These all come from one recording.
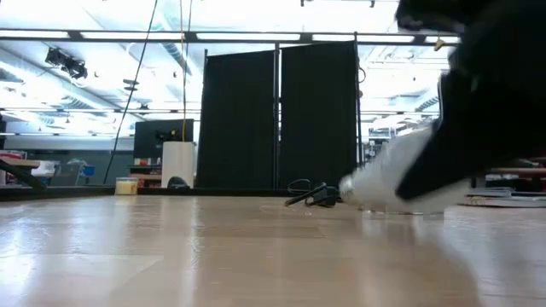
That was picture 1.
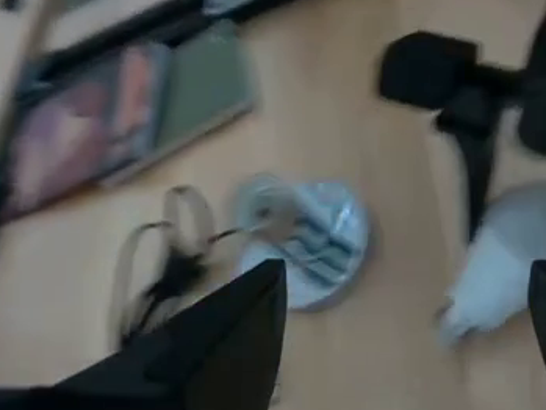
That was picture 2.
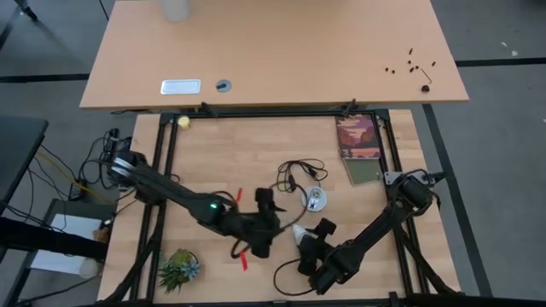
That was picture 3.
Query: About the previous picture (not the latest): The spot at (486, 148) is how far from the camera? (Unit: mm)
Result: 230 mm
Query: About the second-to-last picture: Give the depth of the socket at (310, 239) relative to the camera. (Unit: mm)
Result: 340 mm
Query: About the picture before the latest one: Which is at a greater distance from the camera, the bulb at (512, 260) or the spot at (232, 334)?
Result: The bulb at (512, 260)
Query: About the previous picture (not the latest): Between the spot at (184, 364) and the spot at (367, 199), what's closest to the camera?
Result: The spot at (184, 364)
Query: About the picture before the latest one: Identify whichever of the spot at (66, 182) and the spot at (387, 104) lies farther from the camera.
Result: The spot at (66, 182)
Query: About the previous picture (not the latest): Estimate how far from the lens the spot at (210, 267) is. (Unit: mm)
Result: 422 mm
